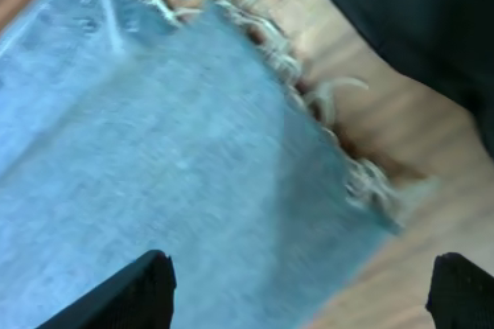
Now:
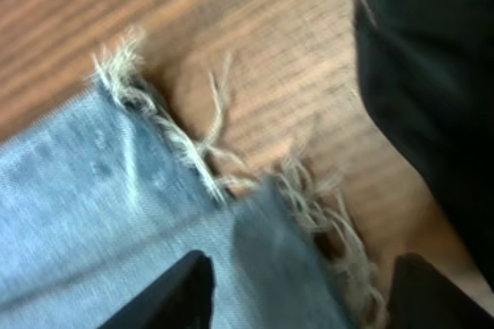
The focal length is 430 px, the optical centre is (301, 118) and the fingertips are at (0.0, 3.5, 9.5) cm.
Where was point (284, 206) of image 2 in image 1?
[221, 11]
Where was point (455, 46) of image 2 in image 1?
out of view
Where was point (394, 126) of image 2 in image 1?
out of view
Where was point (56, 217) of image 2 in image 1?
[63, 73]
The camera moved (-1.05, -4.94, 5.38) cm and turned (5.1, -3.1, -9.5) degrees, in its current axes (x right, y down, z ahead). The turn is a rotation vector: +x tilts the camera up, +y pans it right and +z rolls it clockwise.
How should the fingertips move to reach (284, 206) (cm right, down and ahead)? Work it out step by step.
Same point in image 1: (221, 11)
Lens distortion: small
Without the rotation = (221, 11) rotated by (-5.1, 3.1, 9.5) degrees = (261, 42)
Shift in y = 42 - 206 = -164 px
Pixels from centre = 42 - 118 = -76 px
Depth = (focal length · move down - pixels from centre · move ahead) / shift = (430 · (-4.94) - (-76) · 5.38) / (-164) = (-2124.2 - (-408.88)) / (-164) = -1715.32 / (-164) = 10.5 cm
Right of the camera = (x - centre x) · depth / focal length = (284 - 301) · 10.5 / 430 = -0.4 cm
Down from the camera = (y - centre y) · depth / focal length = (206 - 118) · 10.5 / 430 = 2.1 cm
From the fingertips = (right, down, depth) - fingertips = (-0.4, 2.1, 10.5) - (0.0, 3.5, 9.5) = (-0.4, -1.4, 1.0) cm
Between the fingers? maybe
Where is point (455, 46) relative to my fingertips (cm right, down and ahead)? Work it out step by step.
Same point in image 1: out of view, so can't triangulate
Depth ≈ 8.9 cm
Right of the camera = (x - centre x) · depth / focal length = (455 - 301) · 8.9 / 430 = 3.2 cm
Down from the camera = (y - centre y) · depth / focal length = (46 - 118) · 8.9 / 430 = -1.5 cm
From the fingertips = (right, down, depth) - fingertips = (3.2, -1.5, 8.9) - (0.0, 3.5, 9.5) = (3.2, -5.0, -0.6) cm
Between the fingers? no
